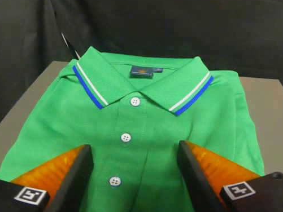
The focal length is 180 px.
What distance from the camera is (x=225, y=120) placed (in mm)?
178

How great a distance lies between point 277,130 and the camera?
198 millimetres

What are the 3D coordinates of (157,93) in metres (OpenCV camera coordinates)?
(0.017, -0.016, 0.200)

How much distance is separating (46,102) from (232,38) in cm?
78.4

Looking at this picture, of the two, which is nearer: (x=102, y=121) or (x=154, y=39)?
(x=102, y=121)

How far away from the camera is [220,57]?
2.600 ft

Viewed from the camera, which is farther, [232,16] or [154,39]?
[154,39]

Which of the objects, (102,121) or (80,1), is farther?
(80,1)

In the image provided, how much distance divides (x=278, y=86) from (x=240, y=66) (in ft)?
2.04

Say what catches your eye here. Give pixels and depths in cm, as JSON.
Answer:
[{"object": "grey table", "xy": [272, 113], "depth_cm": 22.2}, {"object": "folded green polo shirt", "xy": [134, 130], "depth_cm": 17.9}]

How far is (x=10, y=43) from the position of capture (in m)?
0.61

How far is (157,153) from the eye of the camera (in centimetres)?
16.2

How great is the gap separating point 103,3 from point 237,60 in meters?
0.70

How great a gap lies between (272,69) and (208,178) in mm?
958

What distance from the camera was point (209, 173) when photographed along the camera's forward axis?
0.342 ft

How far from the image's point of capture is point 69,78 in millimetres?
233

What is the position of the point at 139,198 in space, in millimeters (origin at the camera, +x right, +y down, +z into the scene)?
(-1, 86, 132)

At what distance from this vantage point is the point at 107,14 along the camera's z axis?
0.73 m
